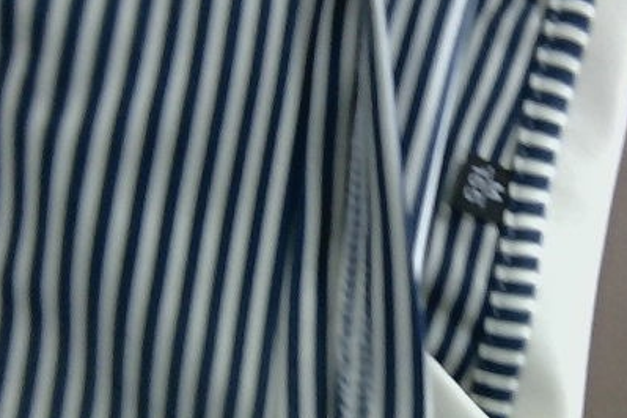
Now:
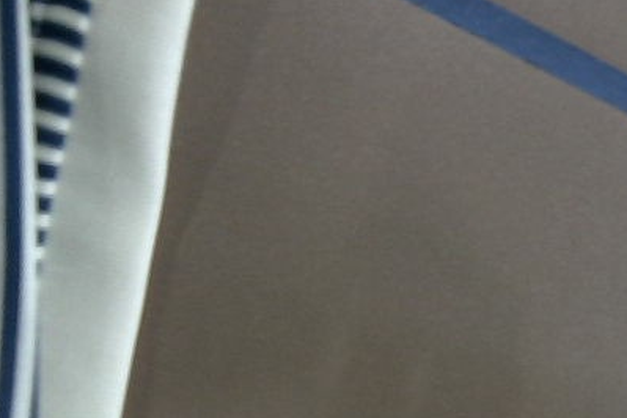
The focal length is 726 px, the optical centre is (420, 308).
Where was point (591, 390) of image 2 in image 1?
out of view
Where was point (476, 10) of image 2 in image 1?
out of view
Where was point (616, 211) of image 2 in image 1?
out of view
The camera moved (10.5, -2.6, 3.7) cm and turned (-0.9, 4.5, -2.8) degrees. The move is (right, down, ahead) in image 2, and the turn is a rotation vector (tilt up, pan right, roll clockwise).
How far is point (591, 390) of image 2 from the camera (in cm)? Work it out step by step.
In image 1: out of view, so can't triangulate
Estimated depth ≈ 21.1 cm
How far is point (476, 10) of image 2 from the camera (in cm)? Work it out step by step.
In image 1: out of view, so can't triangulate
Estimated depth ≈ 18.8 cm
